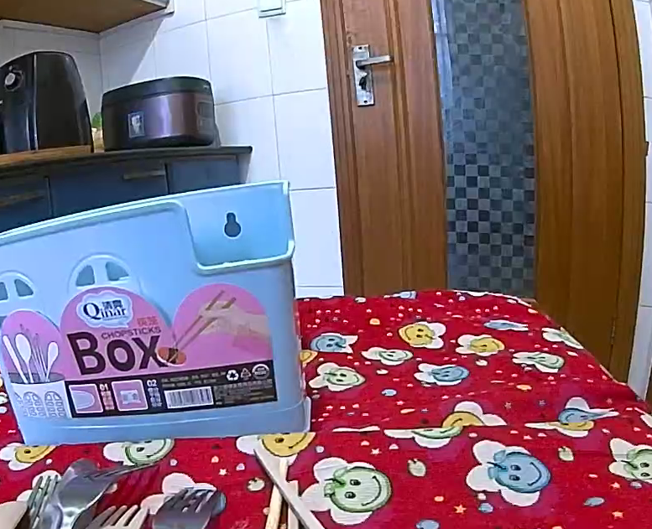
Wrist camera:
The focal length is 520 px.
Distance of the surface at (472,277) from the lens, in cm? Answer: around 142.0 cm
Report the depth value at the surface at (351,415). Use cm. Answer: around 30.4 cm
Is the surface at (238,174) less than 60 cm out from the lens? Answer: no
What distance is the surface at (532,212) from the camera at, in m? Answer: around 1.341 m
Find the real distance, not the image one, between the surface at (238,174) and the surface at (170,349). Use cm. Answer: around 132.1 cm
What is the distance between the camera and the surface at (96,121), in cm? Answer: around 146.8 cm
